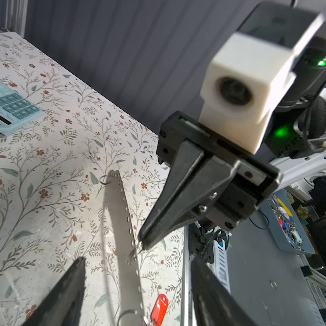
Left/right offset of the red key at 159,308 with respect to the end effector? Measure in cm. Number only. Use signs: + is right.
+4.1

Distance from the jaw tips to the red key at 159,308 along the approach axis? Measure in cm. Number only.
11.5

